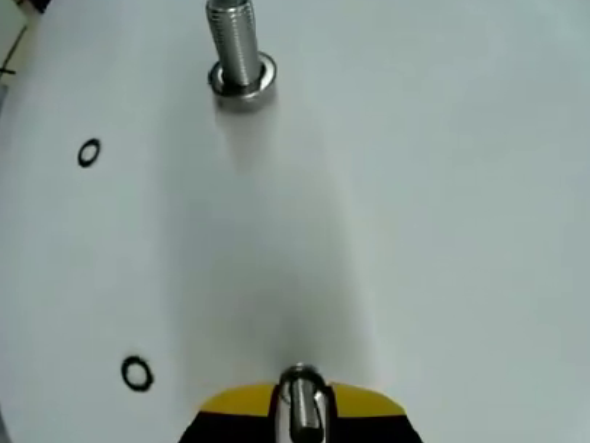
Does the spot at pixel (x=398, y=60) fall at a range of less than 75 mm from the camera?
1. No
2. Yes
1
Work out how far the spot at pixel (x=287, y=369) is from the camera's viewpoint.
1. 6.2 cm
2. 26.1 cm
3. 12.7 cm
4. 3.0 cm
3
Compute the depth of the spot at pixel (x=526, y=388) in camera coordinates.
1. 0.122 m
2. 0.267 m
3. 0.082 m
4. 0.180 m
1
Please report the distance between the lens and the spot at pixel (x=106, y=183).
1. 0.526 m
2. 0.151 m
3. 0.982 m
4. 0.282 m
2
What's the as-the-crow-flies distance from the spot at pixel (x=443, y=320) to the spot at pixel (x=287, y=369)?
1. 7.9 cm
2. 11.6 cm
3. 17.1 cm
1
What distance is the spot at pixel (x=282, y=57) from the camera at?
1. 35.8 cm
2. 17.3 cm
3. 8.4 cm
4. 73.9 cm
2
